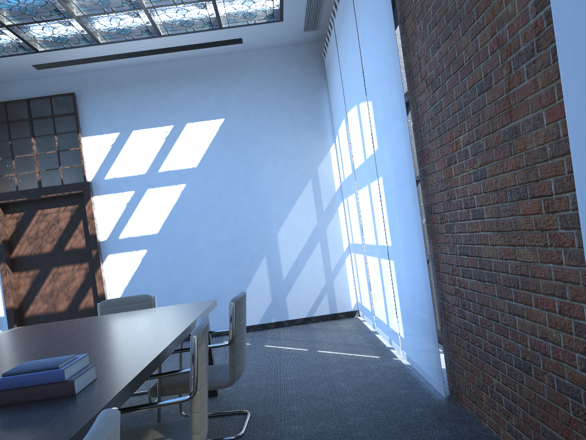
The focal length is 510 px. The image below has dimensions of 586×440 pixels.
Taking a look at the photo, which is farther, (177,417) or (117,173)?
(117,173)

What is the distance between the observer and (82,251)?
23.9 feet

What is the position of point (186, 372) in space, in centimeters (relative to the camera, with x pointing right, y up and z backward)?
(-57, -70, -271)

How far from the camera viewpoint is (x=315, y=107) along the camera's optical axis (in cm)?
729

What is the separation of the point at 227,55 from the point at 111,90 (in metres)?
1.72

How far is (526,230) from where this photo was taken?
84.9 inches

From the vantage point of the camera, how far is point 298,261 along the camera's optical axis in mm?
7290

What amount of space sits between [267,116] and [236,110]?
17.7 inches

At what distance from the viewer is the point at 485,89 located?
92.9 inches

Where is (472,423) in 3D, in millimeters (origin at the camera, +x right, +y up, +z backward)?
(1087, -1106, -3072)

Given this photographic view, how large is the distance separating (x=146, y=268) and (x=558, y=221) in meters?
6.19

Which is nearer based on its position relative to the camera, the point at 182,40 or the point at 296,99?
the point at 182,40

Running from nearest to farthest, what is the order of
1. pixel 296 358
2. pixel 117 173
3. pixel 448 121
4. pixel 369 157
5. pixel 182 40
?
pixel 448 121, pixel 369 157, pixel 296 358, pixel 182 40, pixel 117 173

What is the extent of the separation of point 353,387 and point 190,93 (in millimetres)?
4956

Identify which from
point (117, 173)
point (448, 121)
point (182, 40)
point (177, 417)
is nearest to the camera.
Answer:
point (448, 121)

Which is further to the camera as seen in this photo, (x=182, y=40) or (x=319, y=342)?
(x=182, y=40)

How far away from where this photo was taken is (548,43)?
5.92 feet

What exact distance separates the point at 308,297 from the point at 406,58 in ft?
14.2

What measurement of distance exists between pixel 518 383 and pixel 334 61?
485 centimetres

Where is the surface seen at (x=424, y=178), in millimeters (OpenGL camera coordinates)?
(907, 426, -3502)

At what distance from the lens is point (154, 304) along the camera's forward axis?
15.7 feet

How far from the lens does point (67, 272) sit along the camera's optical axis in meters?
7.27

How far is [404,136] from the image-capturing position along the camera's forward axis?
3578 mm
